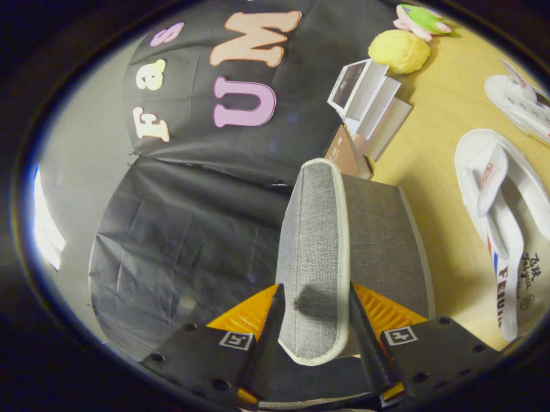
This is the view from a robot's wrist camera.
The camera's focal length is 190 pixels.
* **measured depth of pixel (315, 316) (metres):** 0.113
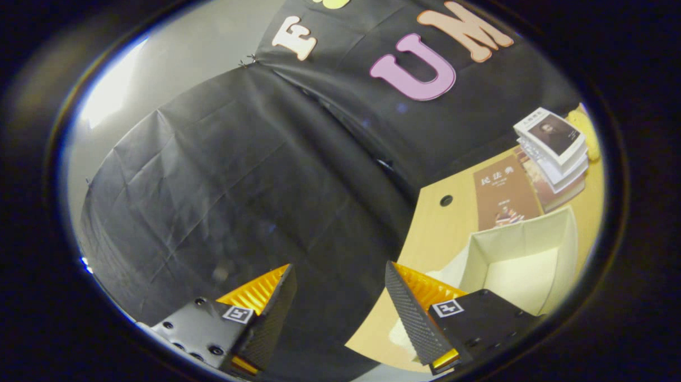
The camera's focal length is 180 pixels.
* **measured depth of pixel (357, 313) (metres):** 0.587
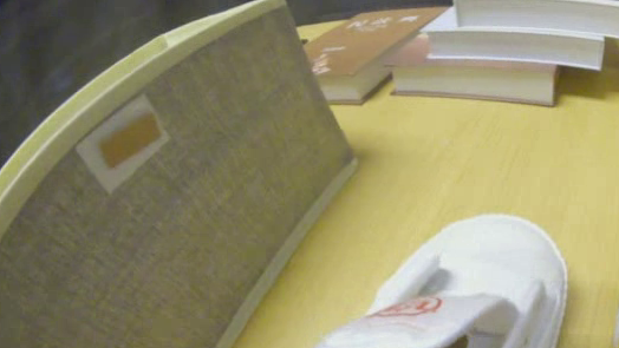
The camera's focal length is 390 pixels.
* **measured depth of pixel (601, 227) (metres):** 0.185
